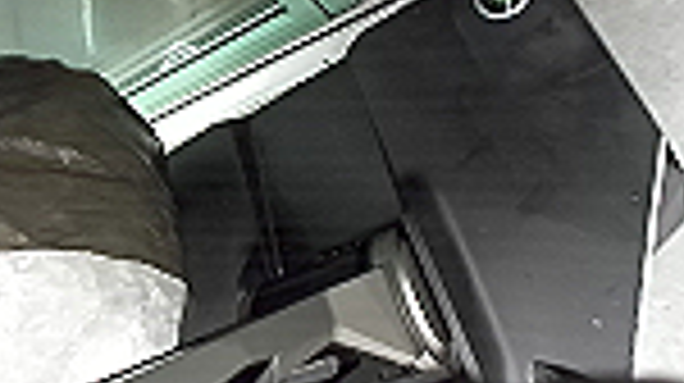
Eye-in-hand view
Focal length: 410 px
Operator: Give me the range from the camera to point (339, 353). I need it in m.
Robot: Looks like 0.27 metres.
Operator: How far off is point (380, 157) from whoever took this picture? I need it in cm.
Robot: Depth: 45 centimetres.
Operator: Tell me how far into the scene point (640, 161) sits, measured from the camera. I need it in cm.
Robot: Around 34 centimetres.
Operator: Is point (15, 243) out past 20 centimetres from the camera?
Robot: yes
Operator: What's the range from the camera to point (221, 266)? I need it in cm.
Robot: 54 centimetres from the camera.
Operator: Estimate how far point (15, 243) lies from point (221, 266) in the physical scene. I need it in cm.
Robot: It's about 28 centimetres.
